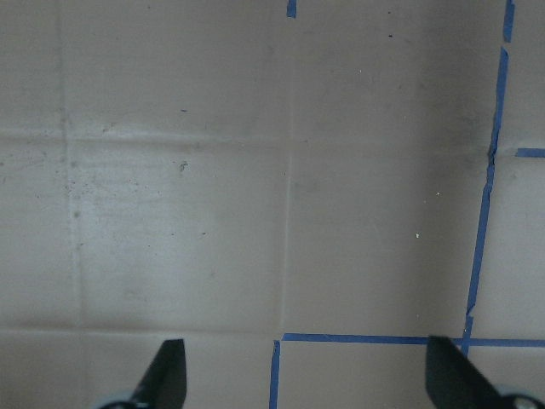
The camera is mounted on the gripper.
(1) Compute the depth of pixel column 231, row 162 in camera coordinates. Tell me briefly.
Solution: The estimated depth of pixel column 231, row 162 from the camera is 18 inches.
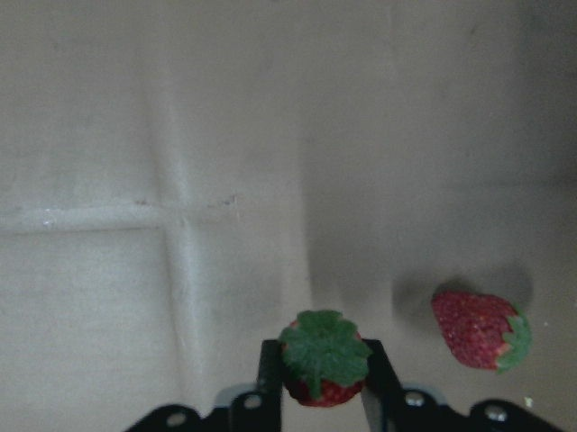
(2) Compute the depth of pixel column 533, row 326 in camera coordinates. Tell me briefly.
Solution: The estimated depth of pixel column 533, row 326 from the camera is 8 inches.
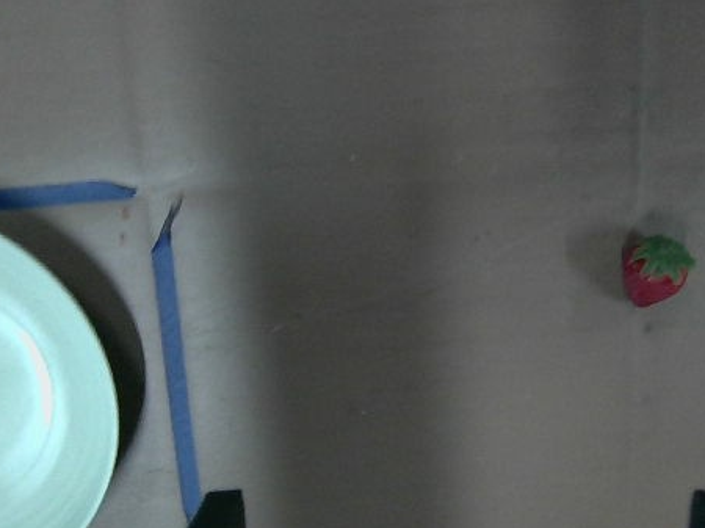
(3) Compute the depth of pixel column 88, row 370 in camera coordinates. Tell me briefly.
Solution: The estimated depth of pixel column 88, row 370 from the camera is 14 inches.
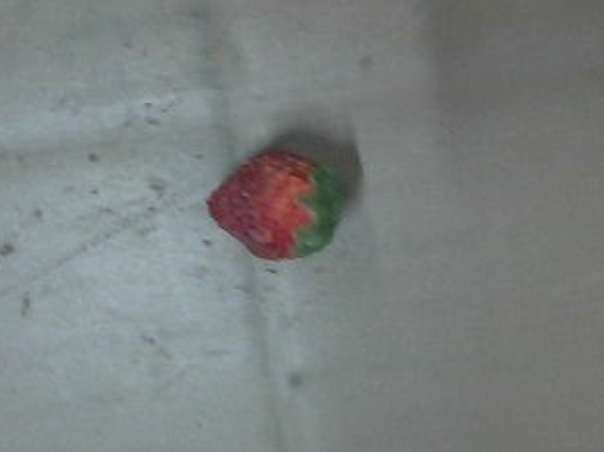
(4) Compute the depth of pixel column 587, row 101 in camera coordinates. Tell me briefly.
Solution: The estimated depth of pixel column 587, row 101 from the camera is 10 inches.
